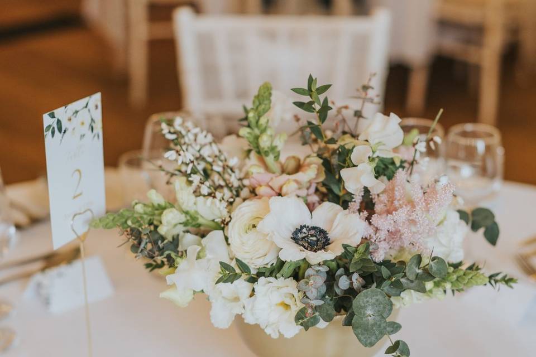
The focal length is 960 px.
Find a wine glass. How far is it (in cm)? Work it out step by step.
Pixel: (474, 160)
Opposite edges: (471, 122), (478, 203)
Apparent size = sqrt((478 - 471)^2 + (203 - 122)^2) = 81 px
Real size: about 10.4 cm
Depth = focal length * real size / apparent size = 960 * 10.4 / 81 = 123.3 cm
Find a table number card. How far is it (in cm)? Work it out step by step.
Pixel: (74, 167)
Opposite edges: (70, 241), (77, 100)
Apparent size = sqrt((77 - 70)^2 + (241 - 100)^2) = 141 px
Real size: about 13.6 cm
Depth = focal length * real size / apparent size = 960 * 13.6 / 141 = 92.6 cm
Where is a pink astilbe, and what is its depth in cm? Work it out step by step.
Pixel: (407, 214)
Opposite edges: (372, 250), (448, 182)
Apparent size = sqrt((448 - 372)^2 + (250 - 182)^2) = 102 px
Real size: about 9.2 cm
Depth = focal length * real size / apparent size = 960 * 9.2 / 102 = 86.6 cm
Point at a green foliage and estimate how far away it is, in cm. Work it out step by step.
Pixel: (263, 129)
Opposite edges: (261, 85), (271, 171)
Apparent size = sqrt((271 - 261)^2 + (171 - 85)^2) = 87 px
Real size: about 8.4 cm
Depth = focal length * real size / apparent size = 960 * 8.4 / 87 = 92.7 cm
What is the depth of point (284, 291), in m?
0.855
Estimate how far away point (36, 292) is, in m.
1.131
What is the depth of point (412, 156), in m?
0.962
